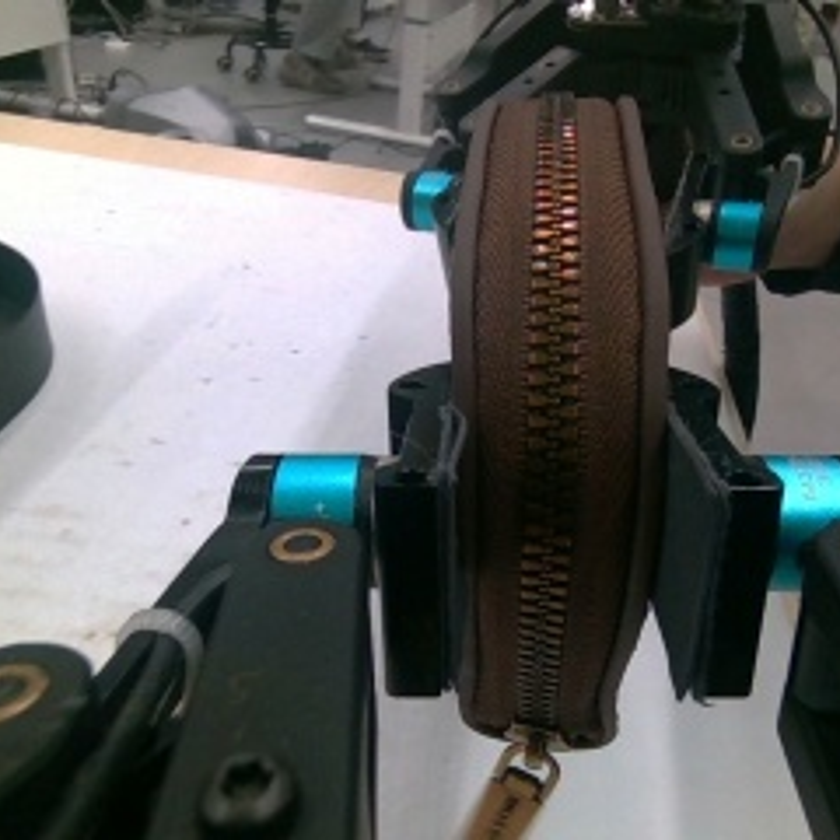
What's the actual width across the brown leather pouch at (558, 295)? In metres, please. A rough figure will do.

The brown leather pouch at (558, 295): about 0.02 metres.

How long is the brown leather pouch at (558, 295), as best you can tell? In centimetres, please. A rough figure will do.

It's about 9 centimetres long.

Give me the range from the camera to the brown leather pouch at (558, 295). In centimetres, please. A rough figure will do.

It's roughly 9 centimetres from the lens.

